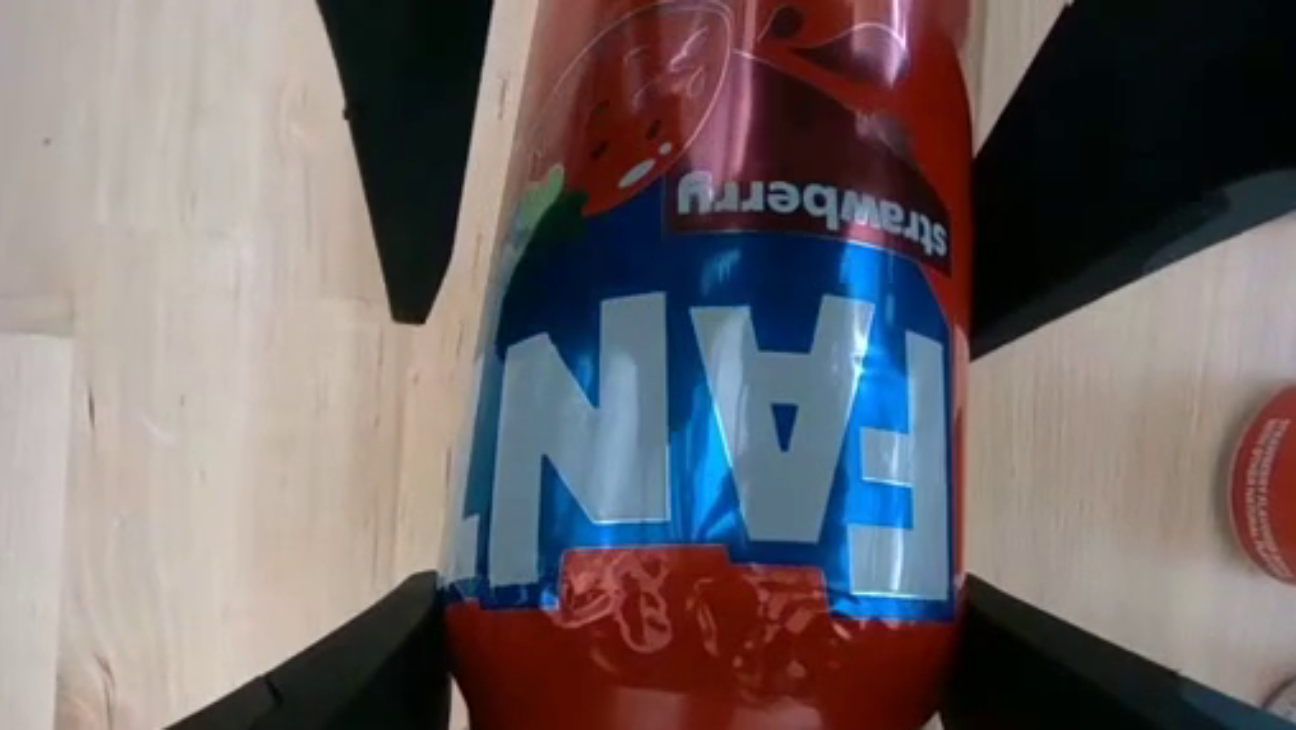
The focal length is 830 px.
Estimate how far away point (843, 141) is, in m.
0.09
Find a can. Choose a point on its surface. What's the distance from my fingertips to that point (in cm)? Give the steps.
Where the fingertips would meet: at (709, 603), depth ≈ 10.9 cm
Can: at (700, 567), depth ≈ 8.1 cm
Ahead = object depth - fingertip depth = 8.1 - 10.9 = -2.8 cm
Right of the fingertips ≈ -0.4 cm
Down from the fingertips ≈ -0.8 cm
Distance = √(ahead² + right² + down²) = √((-2.8)² + (-0.4)² + (-0.8)²) = 2.9 cm
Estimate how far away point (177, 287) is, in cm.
23.7
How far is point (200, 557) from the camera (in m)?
0.24
